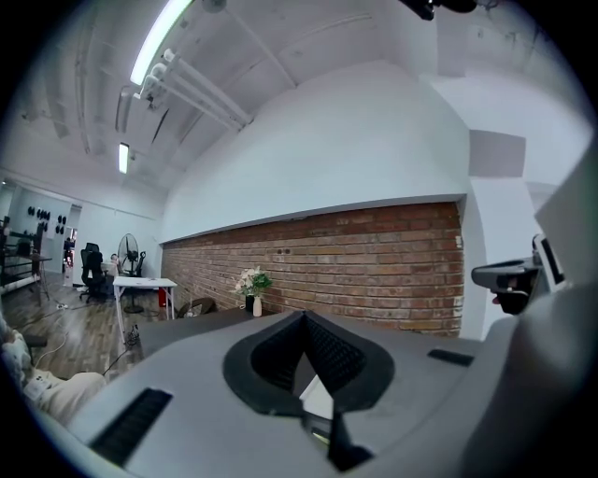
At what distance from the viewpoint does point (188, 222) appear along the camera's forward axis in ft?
5.800

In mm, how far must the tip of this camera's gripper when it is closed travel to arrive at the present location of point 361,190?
710

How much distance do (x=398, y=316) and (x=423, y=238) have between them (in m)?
0.428

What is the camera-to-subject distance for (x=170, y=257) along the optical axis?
8.251ft

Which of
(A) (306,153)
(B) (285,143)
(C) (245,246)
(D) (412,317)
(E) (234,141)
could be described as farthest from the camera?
(E) (234,141)

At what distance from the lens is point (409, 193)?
555 millimetres

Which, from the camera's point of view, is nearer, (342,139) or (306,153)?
(342,139)

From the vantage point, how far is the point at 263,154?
1119 mm

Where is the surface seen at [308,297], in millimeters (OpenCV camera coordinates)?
(50, 368, 861)

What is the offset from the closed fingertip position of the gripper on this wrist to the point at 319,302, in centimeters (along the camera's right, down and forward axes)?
(10.4, 33.2, 71.5)

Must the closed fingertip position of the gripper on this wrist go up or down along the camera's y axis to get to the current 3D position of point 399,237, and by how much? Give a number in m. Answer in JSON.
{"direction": "up", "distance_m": 0.065}

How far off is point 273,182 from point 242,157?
0.669 m

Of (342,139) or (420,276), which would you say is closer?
(420,276)

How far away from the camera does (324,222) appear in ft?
2.921

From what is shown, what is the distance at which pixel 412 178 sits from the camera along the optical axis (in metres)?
0.553

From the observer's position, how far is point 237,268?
4.045 ft

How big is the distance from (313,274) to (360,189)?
567mm

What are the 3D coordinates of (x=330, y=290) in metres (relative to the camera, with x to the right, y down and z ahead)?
(0.175, 0.305, 0.803)

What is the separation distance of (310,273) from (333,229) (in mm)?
311

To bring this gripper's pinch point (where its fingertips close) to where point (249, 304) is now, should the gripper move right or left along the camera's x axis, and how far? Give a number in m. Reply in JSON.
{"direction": "left", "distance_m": 0.374}

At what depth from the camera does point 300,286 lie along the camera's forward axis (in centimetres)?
90.2

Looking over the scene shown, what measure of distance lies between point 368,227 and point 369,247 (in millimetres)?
118

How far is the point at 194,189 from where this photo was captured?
6.153 ft

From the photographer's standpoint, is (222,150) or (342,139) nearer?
(342,139)

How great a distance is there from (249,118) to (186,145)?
160.1cm

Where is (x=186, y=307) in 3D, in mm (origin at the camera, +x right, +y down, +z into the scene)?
(-1277, 760, 1230)

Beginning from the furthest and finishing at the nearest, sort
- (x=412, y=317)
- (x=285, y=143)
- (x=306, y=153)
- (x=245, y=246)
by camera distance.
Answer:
(x=245, y=246)
(x=285, y=143)
(x=306, y=153)
(x=412, y=317)
